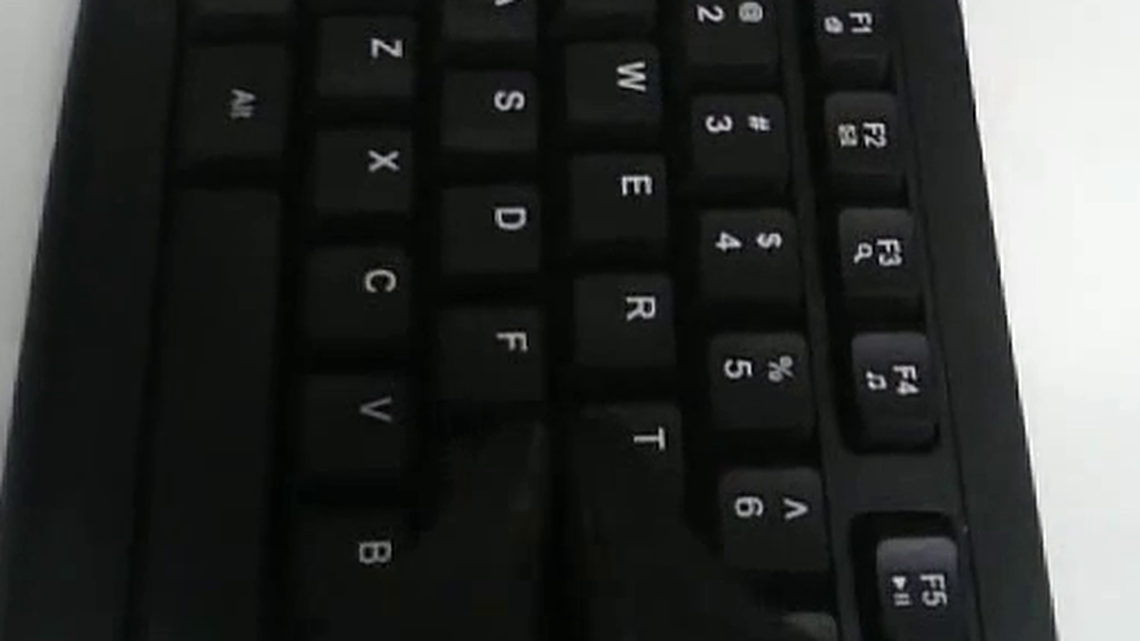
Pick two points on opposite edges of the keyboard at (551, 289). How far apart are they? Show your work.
True size ~ 14.4 cm
Opposite edges: (32, 303), (996, 278)
Size in the image = sqrt((996 - 32)**2 + (303 - 278)**2) = 964 px
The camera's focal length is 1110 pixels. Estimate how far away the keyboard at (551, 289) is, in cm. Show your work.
Depth = focal length * true size / size in the image = 1110 * 14.4 / 964 = 16.6 cm
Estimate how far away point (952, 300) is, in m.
0.17
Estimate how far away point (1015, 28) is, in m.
0.20
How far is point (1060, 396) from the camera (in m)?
0.18
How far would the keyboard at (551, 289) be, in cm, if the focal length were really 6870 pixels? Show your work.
Depth = focal length * true size / size in the image = 6870 * 14.4 / 964 = 102.6 cm
